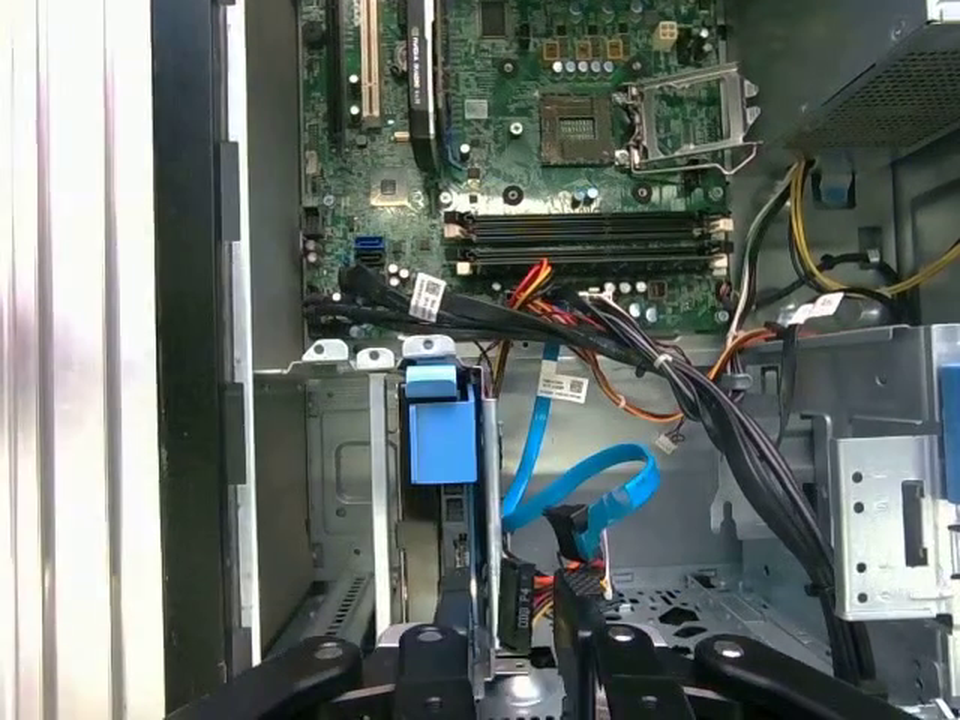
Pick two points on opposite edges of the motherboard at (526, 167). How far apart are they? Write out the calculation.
Actual size ~ 23.8 cm
Endpoints: (303, 167), (728, 167)
Apparent size = 728 - 303 = 425 px
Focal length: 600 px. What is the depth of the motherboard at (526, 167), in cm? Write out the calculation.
Depth = focal length * actual size / apparent size = 600 * 23.8 / 425 = 33.6 cm
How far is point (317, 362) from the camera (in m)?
0.199
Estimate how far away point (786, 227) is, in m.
0.354
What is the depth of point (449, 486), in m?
0.201
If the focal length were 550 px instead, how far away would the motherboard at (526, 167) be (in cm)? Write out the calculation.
Depth = focal length * actual size / apparent size = 550 * 23.8 / 425 = 30.8 cm
